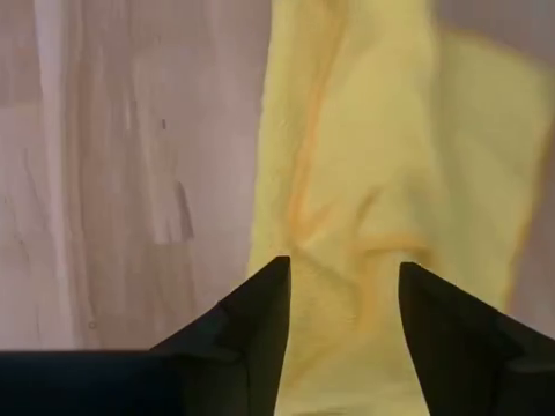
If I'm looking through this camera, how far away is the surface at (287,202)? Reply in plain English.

From the viewpoint of this photo, the surface at (287,202) is 176 mm away.

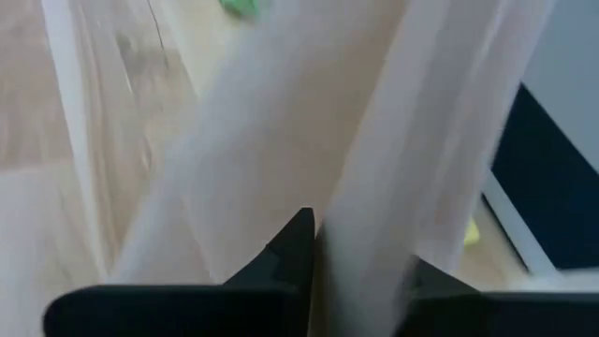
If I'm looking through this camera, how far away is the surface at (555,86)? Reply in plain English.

From the viewpoint of this photo, the surface at (555,86) is 190 mm away.

